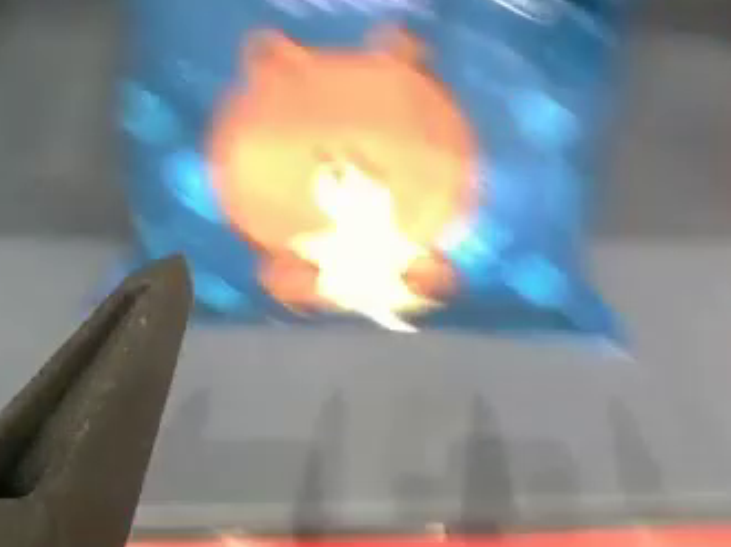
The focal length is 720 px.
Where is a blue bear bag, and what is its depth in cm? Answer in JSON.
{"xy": [373, 45], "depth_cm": 22.1}
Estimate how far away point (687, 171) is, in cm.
37.7
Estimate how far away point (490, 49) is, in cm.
23.7
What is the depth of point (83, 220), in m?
0.318
